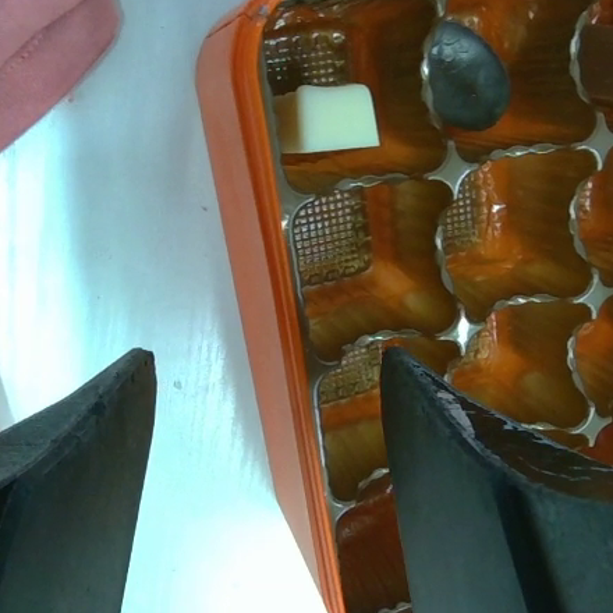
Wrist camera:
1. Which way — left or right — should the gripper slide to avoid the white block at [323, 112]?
left
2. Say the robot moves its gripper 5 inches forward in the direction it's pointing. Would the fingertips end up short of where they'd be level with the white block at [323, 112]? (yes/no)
no
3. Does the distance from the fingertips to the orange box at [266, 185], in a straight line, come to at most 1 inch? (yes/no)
no
